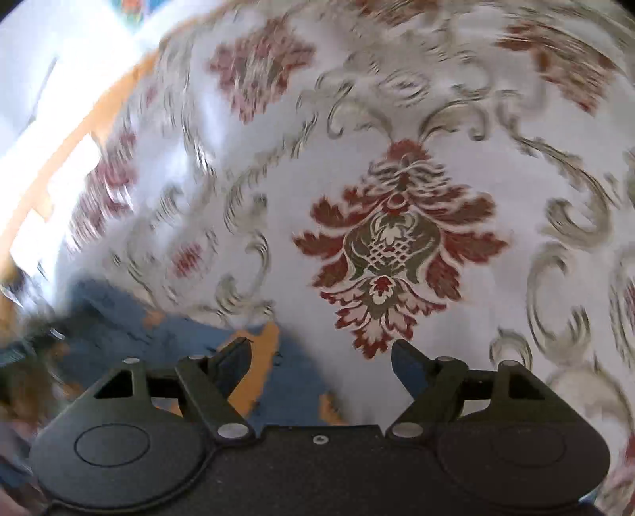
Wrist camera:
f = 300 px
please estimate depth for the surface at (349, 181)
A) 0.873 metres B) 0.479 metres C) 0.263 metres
C)
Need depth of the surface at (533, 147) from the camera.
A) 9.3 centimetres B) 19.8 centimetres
B)
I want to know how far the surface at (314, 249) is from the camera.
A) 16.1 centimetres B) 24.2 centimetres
B)
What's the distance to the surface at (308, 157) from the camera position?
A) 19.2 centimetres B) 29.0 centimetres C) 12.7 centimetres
B)
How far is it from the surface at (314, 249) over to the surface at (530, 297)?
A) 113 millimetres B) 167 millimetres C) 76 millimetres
B)
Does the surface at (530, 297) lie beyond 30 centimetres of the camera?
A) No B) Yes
A)
